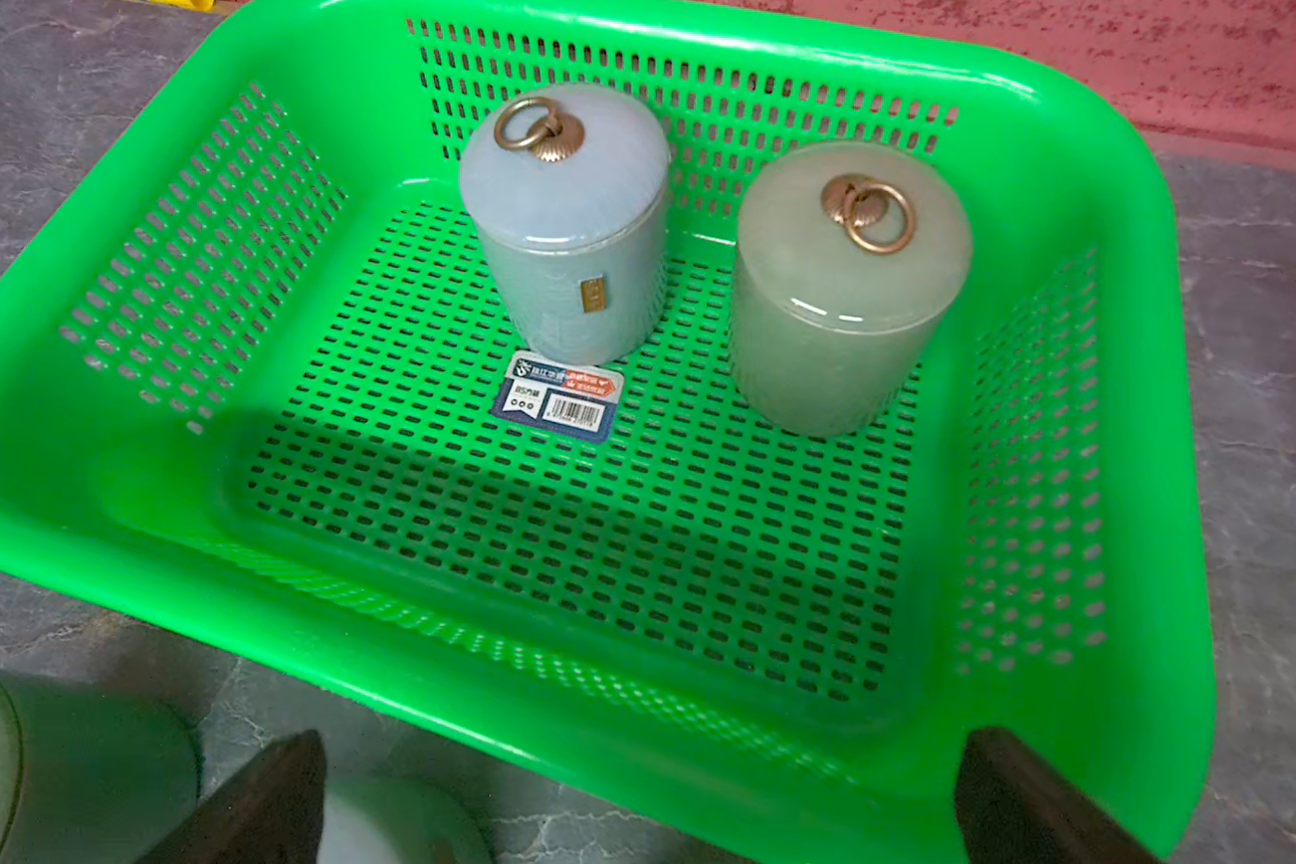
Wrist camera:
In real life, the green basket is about 37.6 cm long.
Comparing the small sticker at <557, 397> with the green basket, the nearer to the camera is the green basket.
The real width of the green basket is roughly 26.3 cm.
